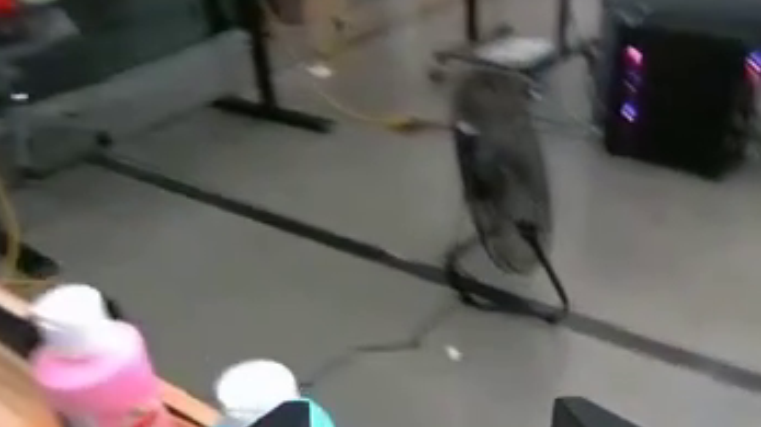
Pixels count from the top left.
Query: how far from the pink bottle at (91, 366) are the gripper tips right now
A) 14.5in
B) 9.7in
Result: B
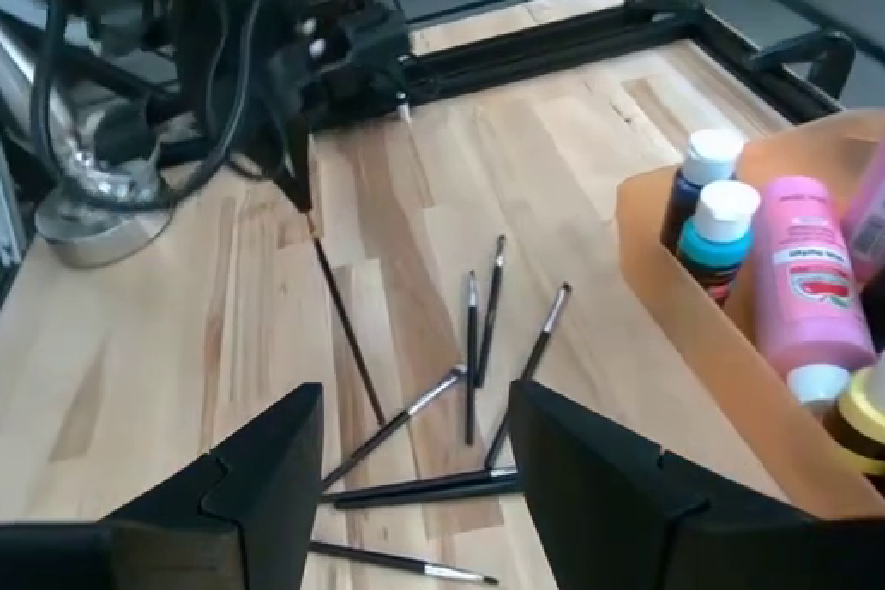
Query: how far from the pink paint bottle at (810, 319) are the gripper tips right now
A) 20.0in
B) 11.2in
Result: B
